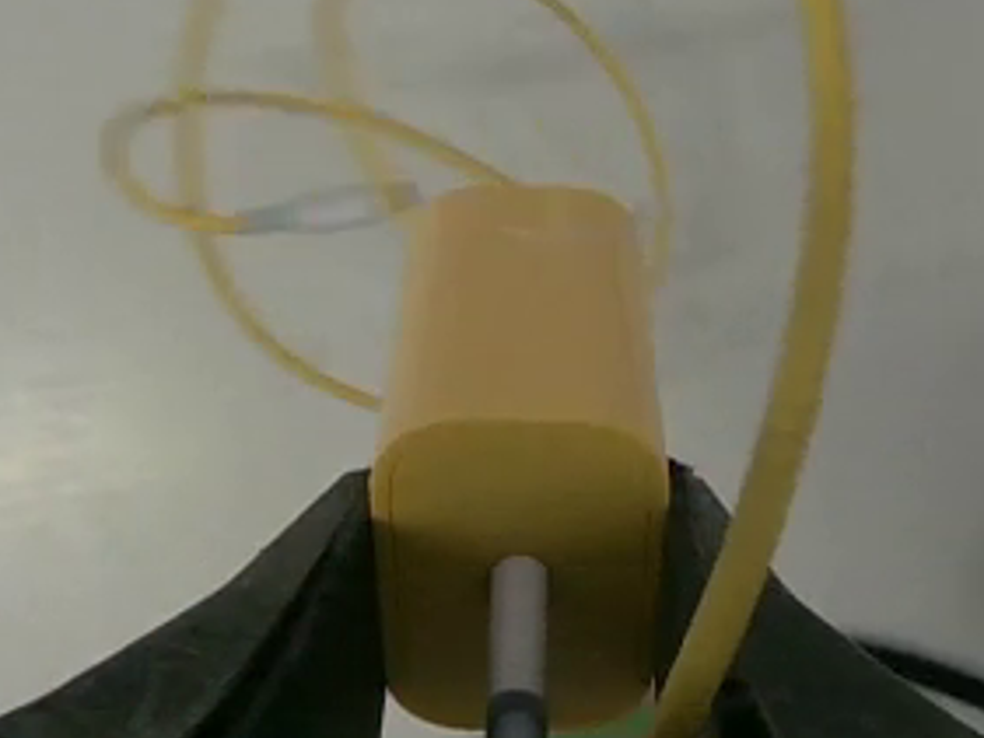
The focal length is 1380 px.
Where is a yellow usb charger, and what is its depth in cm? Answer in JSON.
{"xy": [523, 463], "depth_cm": 12.5}
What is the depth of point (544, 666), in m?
0.092
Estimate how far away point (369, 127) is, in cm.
33.2
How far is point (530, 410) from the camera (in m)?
0.125
